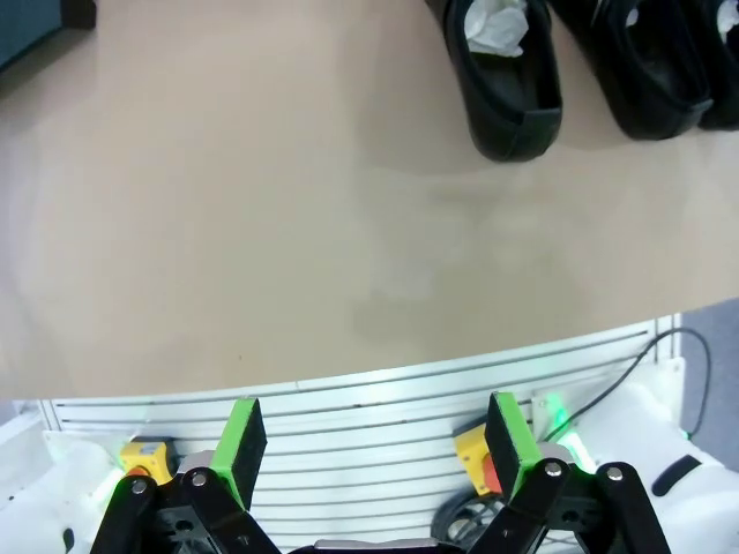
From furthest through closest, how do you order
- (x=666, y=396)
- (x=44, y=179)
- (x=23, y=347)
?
(x=666, y=396) → (x=23, y=347) → (x=44, y=179)

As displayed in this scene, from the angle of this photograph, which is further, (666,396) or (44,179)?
(666,396)

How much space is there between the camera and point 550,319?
0.349 metres

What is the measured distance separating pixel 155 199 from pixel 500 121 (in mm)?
308

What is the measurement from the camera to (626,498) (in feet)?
0.245

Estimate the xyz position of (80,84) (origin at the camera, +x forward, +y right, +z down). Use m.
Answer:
(0.342, -0.317, -0.220)

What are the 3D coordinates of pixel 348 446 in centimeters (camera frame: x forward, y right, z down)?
(52.9, -2.9, 21.3)

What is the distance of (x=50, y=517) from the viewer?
0.386 metres

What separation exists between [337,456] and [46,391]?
399mm

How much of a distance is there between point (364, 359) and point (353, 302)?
0.170 feet

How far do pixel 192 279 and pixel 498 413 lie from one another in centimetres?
32.1

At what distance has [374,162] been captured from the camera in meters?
0.338

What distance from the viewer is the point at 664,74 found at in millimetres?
255

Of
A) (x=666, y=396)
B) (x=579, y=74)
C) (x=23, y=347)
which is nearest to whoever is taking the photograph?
(x=579, y=74)

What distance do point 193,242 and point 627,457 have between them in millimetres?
507

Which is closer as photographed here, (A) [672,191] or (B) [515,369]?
(A) [672,191]

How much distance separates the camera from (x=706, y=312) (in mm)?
473

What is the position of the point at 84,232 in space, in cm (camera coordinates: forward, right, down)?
(36.8, -30.0, -5.6)

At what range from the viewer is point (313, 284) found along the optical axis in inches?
14.12

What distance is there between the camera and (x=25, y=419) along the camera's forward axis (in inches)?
21.64

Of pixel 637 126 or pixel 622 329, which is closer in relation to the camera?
pixel 637 126

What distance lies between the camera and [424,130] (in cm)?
33.1

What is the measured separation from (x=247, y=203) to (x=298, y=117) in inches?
3.43
